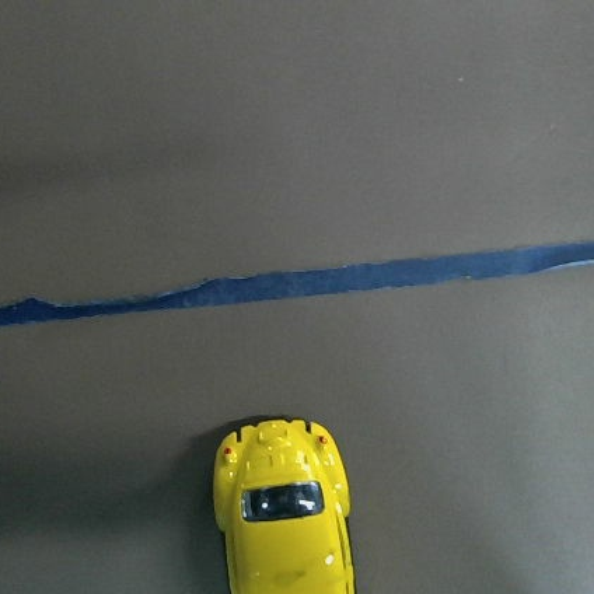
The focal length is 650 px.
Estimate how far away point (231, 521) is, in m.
0.209
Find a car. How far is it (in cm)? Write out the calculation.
Position in the image: (279, 479)
Endpoints: (226, 556), (349, 542)
Span in the image = √((349 − 226)² + (556 − 542)²) = 124 px
Real span ≈ 3.9 cm
Depth = focal length × real span / span in the image = 650 × 3.9 / 124 = 20.4 cm
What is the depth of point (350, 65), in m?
0.226
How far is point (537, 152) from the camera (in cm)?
22.9
